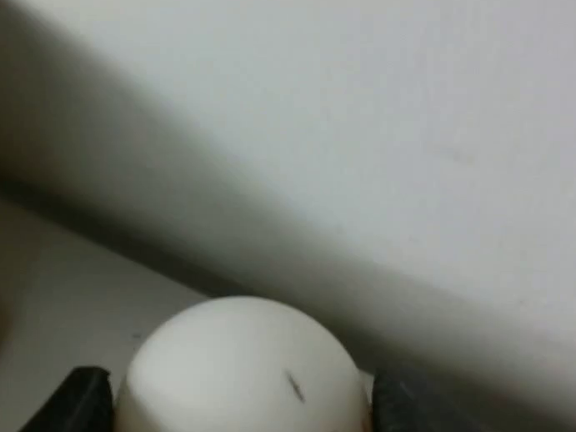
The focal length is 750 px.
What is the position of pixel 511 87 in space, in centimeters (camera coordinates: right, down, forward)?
(2.9, -1.7, 10.3)

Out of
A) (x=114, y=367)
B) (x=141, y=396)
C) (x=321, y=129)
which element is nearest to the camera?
(x=141, y=396)

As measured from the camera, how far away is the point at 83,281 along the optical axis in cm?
19.6

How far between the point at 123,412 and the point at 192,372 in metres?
0.012

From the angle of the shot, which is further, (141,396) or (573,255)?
(573,255)

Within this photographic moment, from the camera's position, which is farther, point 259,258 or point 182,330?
point 259,258

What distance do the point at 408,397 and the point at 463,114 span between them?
0.041 m

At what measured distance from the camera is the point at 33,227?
206 millimetres

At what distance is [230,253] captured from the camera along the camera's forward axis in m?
0.191

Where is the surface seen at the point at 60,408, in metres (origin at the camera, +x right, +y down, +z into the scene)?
(-0.030, 0.025, 0.097)

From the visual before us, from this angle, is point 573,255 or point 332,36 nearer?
point 332,36

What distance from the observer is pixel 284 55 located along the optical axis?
0.385 ft

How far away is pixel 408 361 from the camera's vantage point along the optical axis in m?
0.192

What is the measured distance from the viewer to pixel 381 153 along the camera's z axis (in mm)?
128

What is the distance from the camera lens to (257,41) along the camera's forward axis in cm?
11.8

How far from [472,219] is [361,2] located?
0.157ft

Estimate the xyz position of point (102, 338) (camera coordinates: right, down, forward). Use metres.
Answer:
(-0.047, 0.031, 0.188)

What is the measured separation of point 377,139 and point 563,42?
38mm

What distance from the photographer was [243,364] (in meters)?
0.103

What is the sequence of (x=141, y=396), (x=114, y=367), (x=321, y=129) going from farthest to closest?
(x=114, y=367), (x=321, y=129), (x=141, y=396)

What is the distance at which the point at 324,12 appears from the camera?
0.347 ft

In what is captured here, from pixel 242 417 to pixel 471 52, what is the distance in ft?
0.183

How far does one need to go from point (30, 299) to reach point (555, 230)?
0.429 ft
